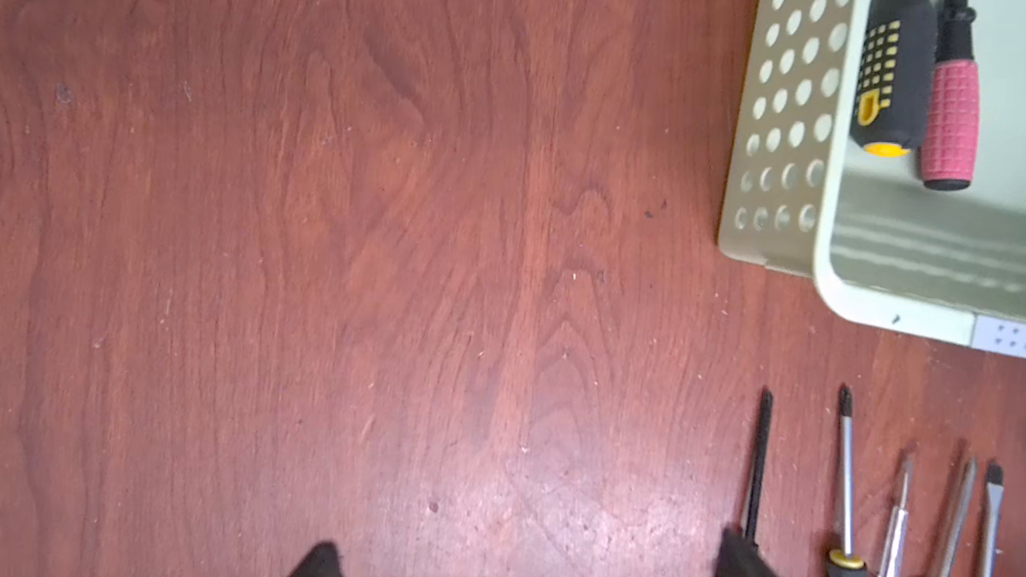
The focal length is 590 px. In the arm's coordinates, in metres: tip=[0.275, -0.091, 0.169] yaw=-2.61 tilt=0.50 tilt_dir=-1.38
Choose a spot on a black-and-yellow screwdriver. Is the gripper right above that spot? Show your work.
Black-and-yellow screwdriver: at (845, 568)
Where the gripper would land: (460, 354)
Gap right in the image ≈ 0.178 m
Gap up in the image ≈ -0.099 m
Image right, in the arm's axes = (cos(yaw), sin(yaw)) = (cos(-2.61), sin(-2.61)) = (-0.862, -0.507)
Image up, in the arm's axes = (-sin(yaw), cos(yaw)) = (0.507, -0.862)
Move = gap right · image right + gap up · image up = 0.178 · (-0.862, -0.507) + (-0.099) · (0.507, -0.862) = (-0.204, -0.005) m
Goal = tip + move = (0.275, -0.091) + (-0.204, -0.005) = (0.071, -0.096) m
Length of the move = √((-0.204)² + (-0.005)²) = 0.204 m
Lined up (within 0.02 m)? 0.204 ≥ 0.02, so no
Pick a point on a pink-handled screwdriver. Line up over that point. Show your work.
Pink-handled screwdriver: at (955, 90)
Where the gripper would land: (460, 354)
Gap right in the image ≈ 0.228 m
Gap up in the image ≈ 0.110 m
Image right, in the arm's axes = (cos(yaw), sin(yaw)) = (cos(-2.61), sin(-2.61)) = (-0.862, -0.507)
Image up, in the arm's axes = (-sin(yaw), cos(yaw)) = (0.507, -0.862)
Move = gap right · image right + gap up · image up = 0.228 · (-0.862, -0.507) + 0.110 · (0.507, -0.862) = (-0.141, -0.210) m
Goal = tip + move = (0.275, -0.091) + (-0.141, -0.210) = (0.134, -0.301) m
Length of the move = √((-0.141)² + (-0.210)²) = 0.253 m
Already lined up (within 0.02 m)? 0.253 ≥ 0.02, so no
